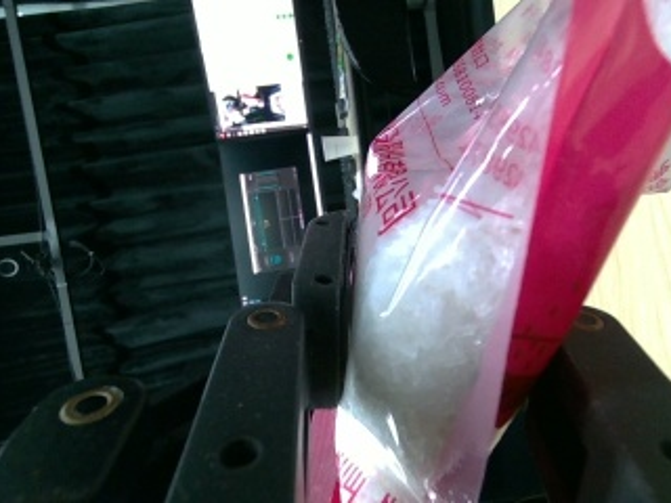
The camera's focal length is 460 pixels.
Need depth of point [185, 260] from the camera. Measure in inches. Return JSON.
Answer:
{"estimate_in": 92.5}
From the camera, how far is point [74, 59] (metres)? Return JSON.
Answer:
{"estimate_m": 2.299}
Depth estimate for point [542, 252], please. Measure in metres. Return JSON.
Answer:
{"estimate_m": 0.059}
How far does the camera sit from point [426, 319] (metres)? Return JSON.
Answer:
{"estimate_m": 0.071}
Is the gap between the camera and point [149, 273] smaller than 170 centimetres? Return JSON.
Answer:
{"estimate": false}
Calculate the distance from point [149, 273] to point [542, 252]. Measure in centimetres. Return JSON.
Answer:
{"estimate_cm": 250.4}
